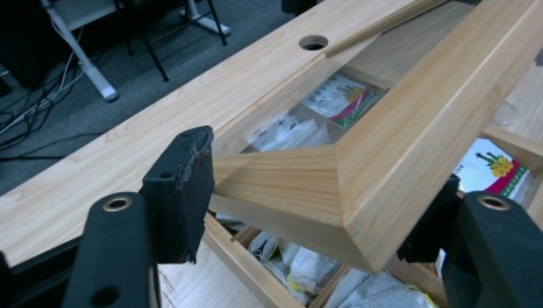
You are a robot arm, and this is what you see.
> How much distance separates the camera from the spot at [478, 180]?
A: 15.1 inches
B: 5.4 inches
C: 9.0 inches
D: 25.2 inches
C
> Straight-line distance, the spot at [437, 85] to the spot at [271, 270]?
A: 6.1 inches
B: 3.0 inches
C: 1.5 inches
A
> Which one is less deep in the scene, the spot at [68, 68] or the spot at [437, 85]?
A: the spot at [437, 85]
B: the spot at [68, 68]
A
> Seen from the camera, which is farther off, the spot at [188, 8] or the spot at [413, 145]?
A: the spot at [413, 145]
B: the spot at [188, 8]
B
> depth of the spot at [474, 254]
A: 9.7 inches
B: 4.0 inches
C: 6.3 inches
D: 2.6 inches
D
